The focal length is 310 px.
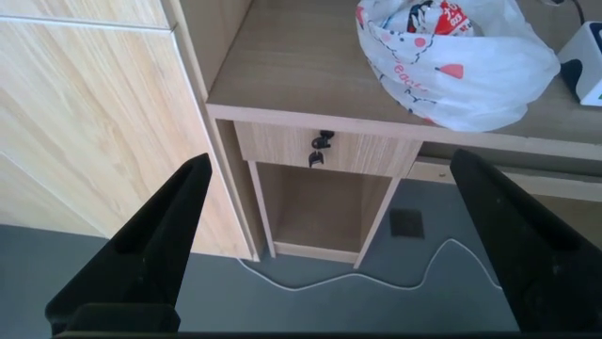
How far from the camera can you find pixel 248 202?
75.1 cm

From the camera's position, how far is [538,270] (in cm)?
8.3

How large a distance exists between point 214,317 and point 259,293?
14.6cm

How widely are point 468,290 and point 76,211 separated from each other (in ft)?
3.87

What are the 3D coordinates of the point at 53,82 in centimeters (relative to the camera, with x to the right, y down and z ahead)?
(-35.6, -13.8, 44.3)

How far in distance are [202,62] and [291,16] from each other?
9.43 inches

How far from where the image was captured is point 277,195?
0.89 meters

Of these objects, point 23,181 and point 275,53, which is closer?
point 275,53

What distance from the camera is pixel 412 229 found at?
112.4 cm

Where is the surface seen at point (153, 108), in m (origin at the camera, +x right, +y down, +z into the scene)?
(-0.220, -0.104, 0.462)

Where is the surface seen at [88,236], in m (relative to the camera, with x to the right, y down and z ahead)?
(-0.715, 0.193, 1.043)

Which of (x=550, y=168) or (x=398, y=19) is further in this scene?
(x=550, y=168)

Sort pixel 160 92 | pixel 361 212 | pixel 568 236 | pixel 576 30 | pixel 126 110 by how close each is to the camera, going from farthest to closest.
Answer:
pixel 361 212 > pixel 576 30 > pixel 126 110 > pixel 160 92 > pixel 568 236

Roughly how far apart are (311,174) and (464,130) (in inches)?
26.83

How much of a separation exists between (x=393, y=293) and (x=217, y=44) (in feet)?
2.91

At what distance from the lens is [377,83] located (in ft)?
1.55

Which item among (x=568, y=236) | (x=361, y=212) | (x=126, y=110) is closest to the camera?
(x=568, y=236)

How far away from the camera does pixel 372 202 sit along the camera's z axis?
30.79 inches

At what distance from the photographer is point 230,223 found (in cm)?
75.7

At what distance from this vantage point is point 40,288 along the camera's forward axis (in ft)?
3.12

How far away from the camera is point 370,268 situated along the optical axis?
1045 millimetres

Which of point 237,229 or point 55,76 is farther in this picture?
point 237,229

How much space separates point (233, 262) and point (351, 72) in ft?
2.51
